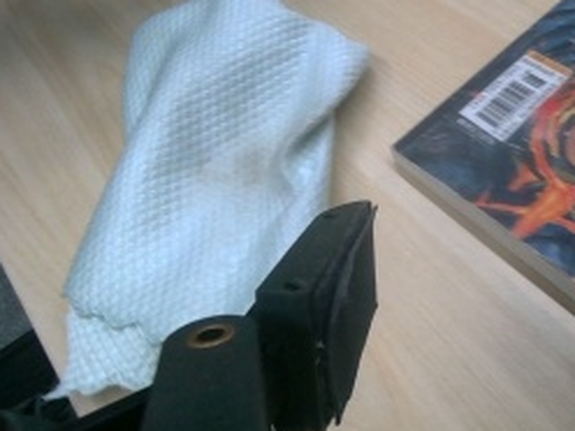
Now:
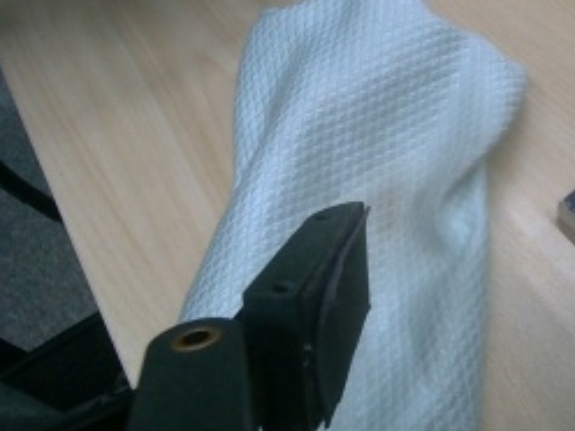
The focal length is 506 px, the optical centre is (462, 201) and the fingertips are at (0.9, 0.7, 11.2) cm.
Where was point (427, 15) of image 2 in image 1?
[276, 7]
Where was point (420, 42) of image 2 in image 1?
[271, 30]
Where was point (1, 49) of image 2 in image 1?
out of view
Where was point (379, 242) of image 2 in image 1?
[245, 193]
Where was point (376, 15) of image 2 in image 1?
[232, 10]
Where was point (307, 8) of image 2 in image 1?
[178, 10]
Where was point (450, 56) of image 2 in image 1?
[298, 40]
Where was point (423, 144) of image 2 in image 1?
[280, 113]
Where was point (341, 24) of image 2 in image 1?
[205, 20]
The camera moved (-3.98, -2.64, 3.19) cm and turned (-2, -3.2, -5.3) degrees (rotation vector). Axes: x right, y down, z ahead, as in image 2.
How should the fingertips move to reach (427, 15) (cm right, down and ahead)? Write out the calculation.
Match in image 1: (276, 7)
Lens distortion: small
With the camera's turn undone = (276, 7) rotated by (2, 3.2, 5.3) degrees = (324, -25)
Disparity in x = 324 − 427 = -103 px
Pixels from centre = 324 − 462 = -138 px
Depth = (focal length × move right − pixels from centre × move ahead) ÷ disparity = (506 × (-3.98) − (-138) × 3.19) ÷ (-103) = (-2013.88 − (-440.22)) ÷ (-103) = -1573.66 ÷ (-103) = 15.3 cm
Right of the camera = (x − centre x) × depth ÷ focal length = (427 − 462) × 15.3 ÷ 506 = -1.1 cm
Down from the camera = (y − centre y) × depth ÷ focal length = (15 − 201) × 15.3 ÷ 506 = -5.6 cm
From the fingertips = (right, down, depth) − fingertips = (-1.1, -5.6, 15.3) − (0.9, 0.7, 11.2) = (-2.0, -6.3, 4.1) cm
Between the fingers? no
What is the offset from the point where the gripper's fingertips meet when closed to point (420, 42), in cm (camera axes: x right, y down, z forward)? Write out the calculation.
Match in image 1: (271, 30)
Lens distortion: small
With the camera's turn undone = (271, 30) rotated by (2, 3.2, 5.3) degrees = (318, -2)
Disparity in x = 318 − 420 = -102 px
Pixels from centre = 318 − 462 = -144 px
Depth = (focal length × move right − pixels from centre × move ahead) ÷ disparity = (506 × (-3.98) − (-144) × 3.19) ÷ (-102) = (-2013.88 − (-459.36)) ÷ (-102) = -1554.52 ÷ (-102) = 15.2 cm
Right of the camera = (x − centre x) × depth ÷ focal length = (420 − 462) × 15.2 ÷ 506 = -1.3 cm
Down from the camera = (y − centre y) × depth ÷ focal length = (42 − 201) × 15.2 ÷ 506 = -4.8 cm
From the fingertips = (right, down, depth) − fingertips = (-1.3, -4.8, 15.2) − (0.9, 0.7, 11.2) = (-2.2, -5.5, 4.0) cm
Between the fingers? no
